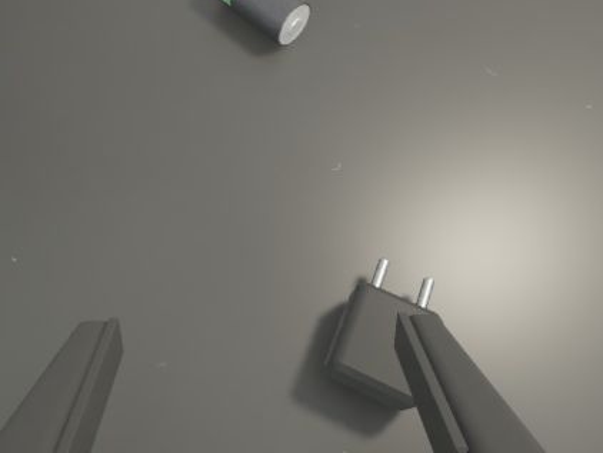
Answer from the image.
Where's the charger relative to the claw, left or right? right
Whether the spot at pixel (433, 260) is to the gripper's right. Yes
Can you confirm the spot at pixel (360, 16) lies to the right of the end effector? Yes
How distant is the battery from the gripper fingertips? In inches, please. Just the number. 8
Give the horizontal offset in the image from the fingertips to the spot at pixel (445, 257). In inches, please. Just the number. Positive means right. 3
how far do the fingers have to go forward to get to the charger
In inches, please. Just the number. 3
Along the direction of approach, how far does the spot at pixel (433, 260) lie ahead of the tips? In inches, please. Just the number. 4
